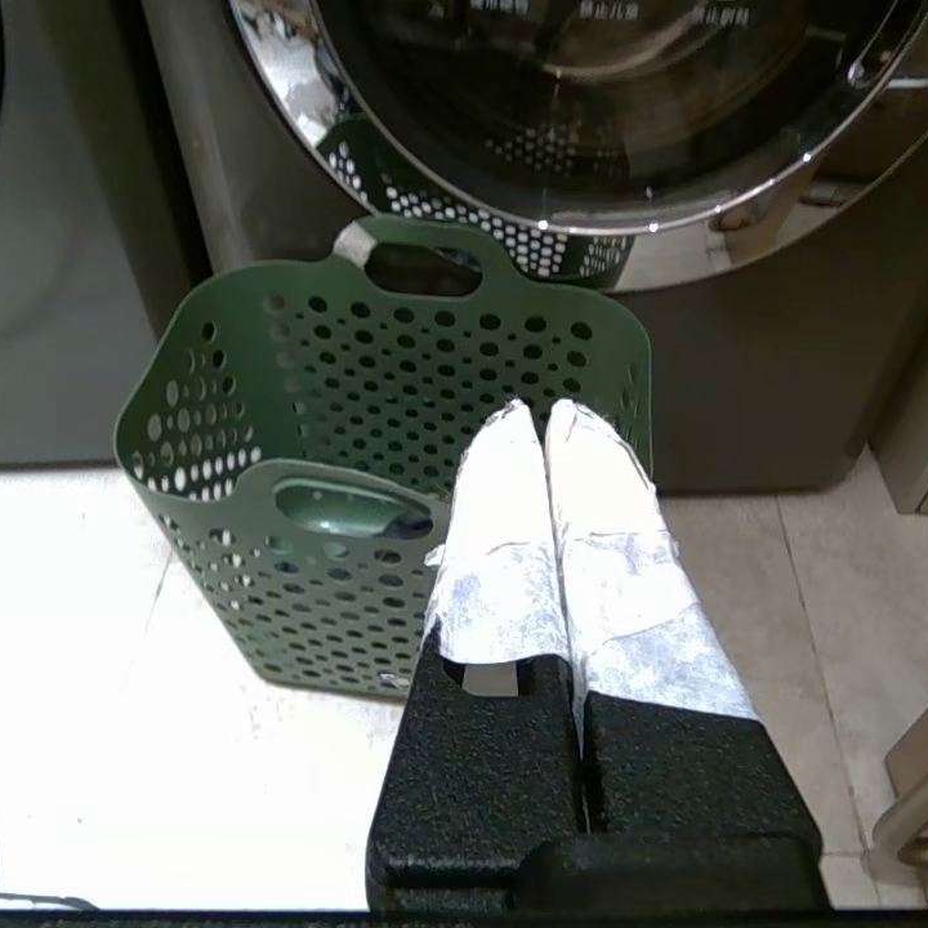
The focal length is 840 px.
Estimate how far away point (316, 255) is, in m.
0.707
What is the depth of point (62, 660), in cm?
79.2
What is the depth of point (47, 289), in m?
0.767
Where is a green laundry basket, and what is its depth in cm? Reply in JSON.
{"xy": [322, 384], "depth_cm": 78.8}
